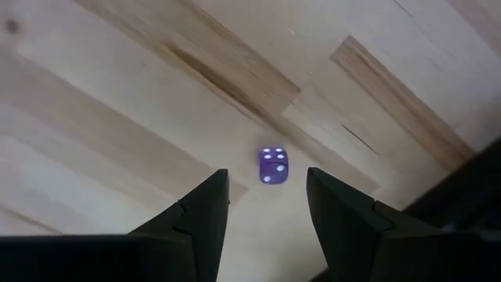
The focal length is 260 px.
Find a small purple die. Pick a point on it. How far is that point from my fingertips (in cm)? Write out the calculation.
Where the fingertips would meet: at (274, 184), depth ≈ 10.9 cm
Small purple die: at (274, 160), depth ≈ 11.9 cm
Ahead = object depth − fingertip depth = 11.9 − 10.9 = 1.0 cm
Right of the fingertips ≈ 0.1 cm
Down from the fingertips ≈ -0.9 cm
Distance = √(ahead² + right² + down²) = √(1.0² + 0.1² + (-0.9)²) = 1.3 cm
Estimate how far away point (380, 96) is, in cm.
11.5
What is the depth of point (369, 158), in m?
0.130
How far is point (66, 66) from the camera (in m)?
0.108
